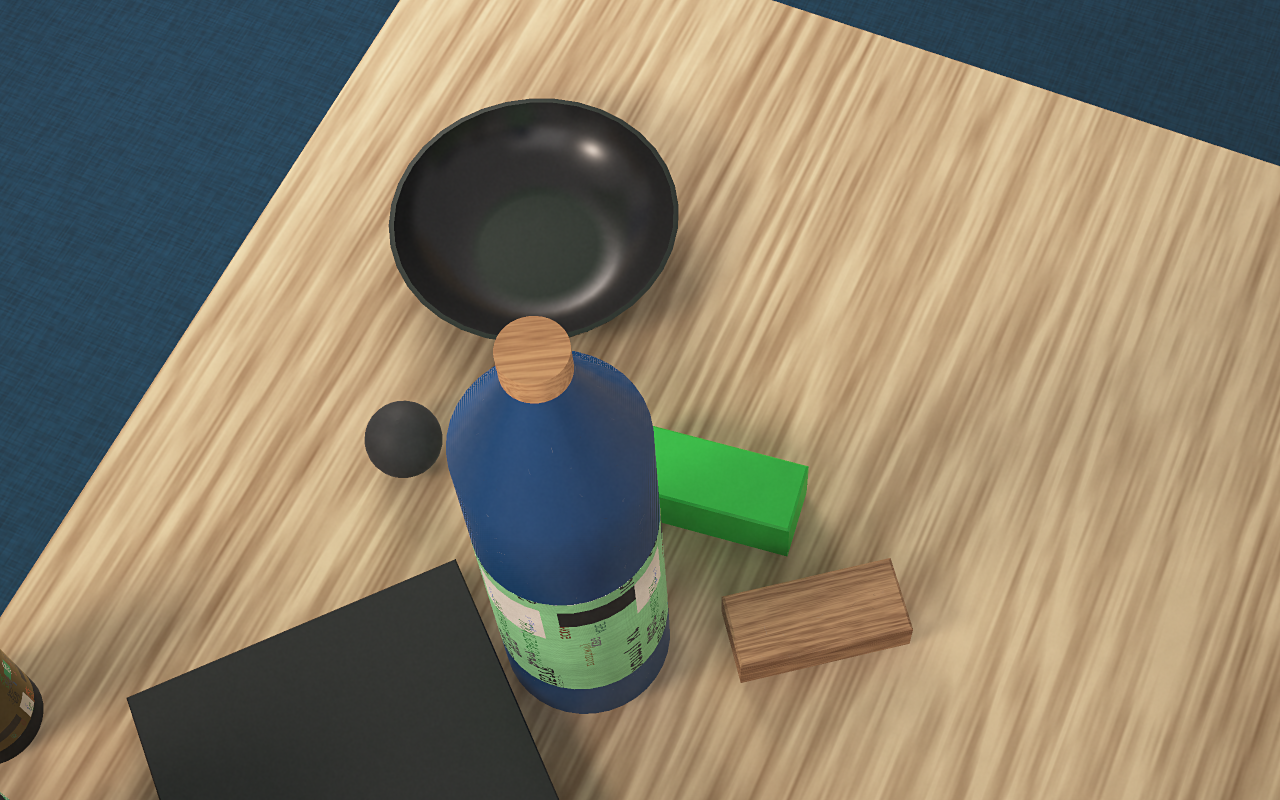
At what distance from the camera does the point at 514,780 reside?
0.925 meters

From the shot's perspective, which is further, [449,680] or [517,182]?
[517,182]

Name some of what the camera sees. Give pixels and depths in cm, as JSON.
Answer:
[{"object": "block", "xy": [816, 620], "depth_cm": 95.4}, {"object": "ball", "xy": [403, 439], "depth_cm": 99.6}]

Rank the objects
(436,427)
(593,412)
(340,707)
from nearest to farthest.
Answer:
(593,412), (340,707), (436,427)

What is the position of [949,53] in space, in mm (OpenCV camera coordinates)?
(334, -374, 1990)

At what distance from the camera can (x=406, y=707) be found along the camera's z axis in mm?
946

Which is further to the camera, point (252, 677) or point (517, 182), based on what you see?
point (517, 182)

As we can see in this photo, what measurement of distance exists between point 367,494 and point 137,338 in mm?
922

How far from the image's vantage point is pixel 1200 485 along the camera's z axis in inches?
39.64

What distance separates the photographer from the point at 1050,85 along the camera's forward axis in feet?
6.445

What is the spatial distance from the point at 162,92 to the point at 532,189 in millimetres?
1030

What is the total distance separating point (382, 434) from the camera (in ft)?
3.274

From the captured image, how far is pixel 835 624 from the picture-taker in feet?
3.126

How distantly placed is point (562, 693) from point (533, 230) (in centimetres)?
29.9

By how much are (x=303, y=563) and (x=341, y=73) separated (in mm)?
1108

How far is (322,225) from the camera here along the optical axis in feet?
3.644

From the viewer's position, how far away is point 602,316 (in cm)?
104.8

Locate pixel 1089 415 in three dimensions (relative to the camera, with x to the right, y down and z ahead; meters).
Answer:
(0.251, 0.009, 1.030)
